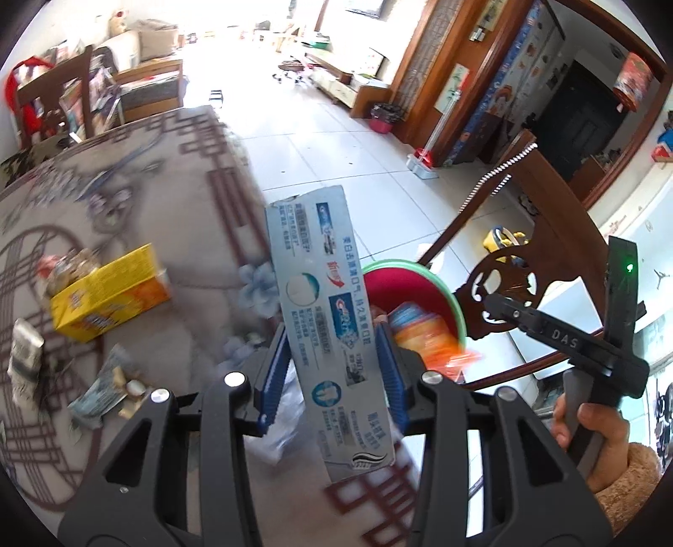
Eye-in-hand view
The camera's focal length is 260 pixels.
**Find the long grey-blue toothpaste box and give the pixel. It may not be in the frame, in which case answer "not visible".**
(326,306)

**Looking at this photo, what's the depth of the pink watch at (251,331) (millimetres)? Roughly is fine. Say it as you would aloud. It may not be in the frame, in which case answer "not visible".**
not visible

**Are the camera and the patterned tablecloth at (139,177) separated by more than 200 millimetres? (yes/no)
It may not be in the frame, in which case answer "not visible".**
yes

